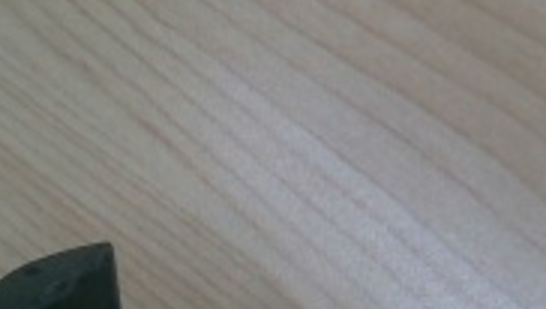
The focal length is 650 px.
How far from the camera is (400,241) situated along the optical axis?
0.112 meters

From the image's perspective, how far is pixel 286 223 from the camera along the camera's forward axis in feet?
0.388

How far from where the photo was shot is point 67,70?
14.6 centimetres

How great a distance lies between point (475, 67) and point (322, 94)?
0.031 metres

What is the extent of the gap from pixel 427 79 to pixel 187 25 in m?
0.053

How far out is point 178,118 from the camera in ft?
0.442

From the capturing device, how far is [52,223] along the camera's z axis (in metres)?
0.128

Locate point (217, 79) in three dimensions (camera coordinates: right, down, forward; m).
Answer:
(-0.010, -0.015, 0.138)

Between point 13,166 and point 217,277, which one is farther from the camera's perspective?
point 13,166

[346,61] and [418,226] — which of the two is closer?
[418,226]

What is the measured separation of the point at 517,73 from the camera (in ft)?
0.411

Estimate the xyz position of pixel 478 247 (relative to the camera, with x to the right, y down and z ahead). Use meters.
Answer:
(0.036, 0.016, 0.108)

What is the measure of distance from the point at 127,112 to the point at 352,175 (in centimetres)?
4.8

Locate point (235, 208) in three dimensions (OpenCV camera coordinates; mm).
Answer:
(-6, 10, 122)

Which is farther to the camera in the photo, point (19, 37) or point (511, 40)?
point (19, 37)

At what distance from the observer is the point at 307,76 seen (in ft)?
0.440

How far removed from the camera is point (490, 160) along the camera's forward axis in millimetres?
116

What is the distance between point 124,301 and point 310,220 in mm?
35

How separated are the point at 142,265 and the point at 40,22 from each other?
0.213 ft

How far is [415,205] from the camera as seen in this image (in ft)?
0.377
